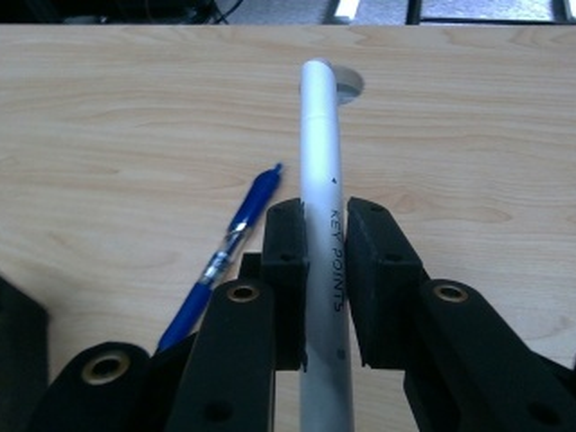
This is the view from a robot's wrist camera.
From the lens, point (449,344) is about 6.0 cm away.
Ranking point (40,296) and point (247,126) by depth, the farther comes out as point (247,126).
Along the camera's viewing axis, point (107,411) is 5.1 cm out.
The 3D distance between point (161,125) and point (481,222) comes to 24.0 cm.
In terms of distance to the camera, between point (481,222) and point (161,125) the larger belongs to point (161,125).
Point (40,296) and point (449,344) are 24.9 cm apart.
